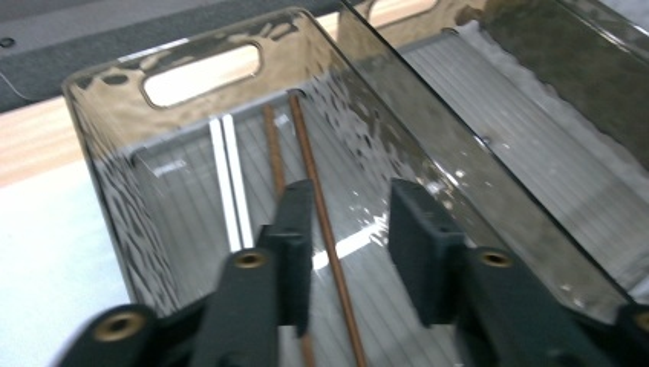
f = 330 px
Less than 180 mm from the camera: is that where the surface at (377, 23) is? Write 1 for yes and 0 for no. 0
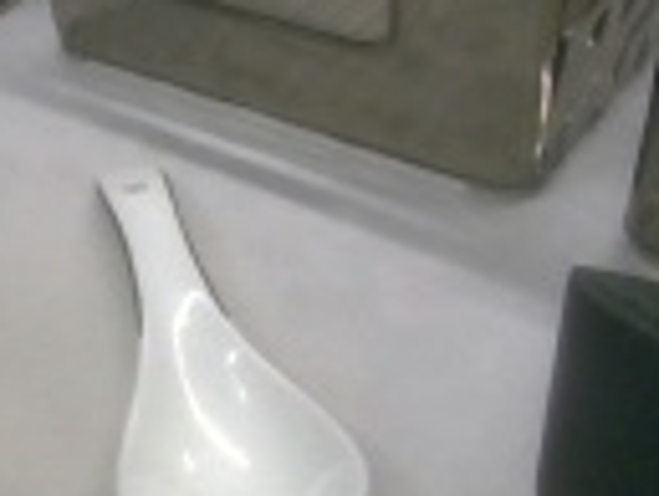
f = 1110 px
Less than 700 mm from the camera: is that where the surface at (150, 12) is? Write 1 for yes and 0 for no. 1
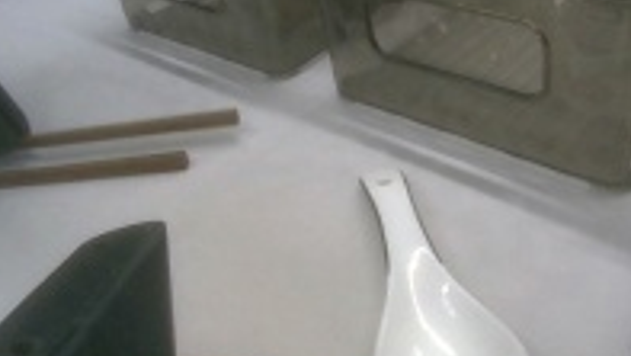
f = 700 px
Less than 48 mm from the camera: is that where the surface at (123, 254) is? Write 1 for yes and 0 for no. 0
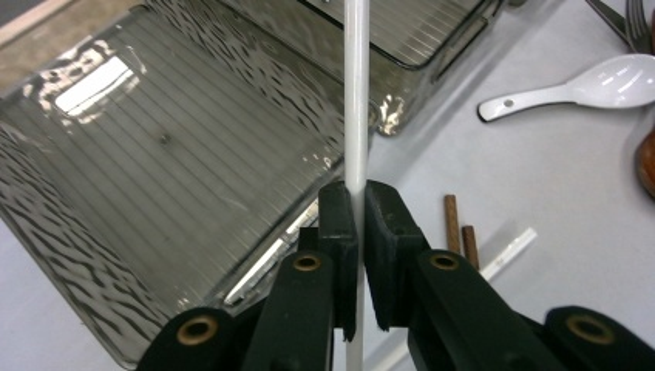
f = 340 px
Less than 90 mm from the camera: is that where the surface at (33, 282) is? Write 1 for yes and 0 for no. 0
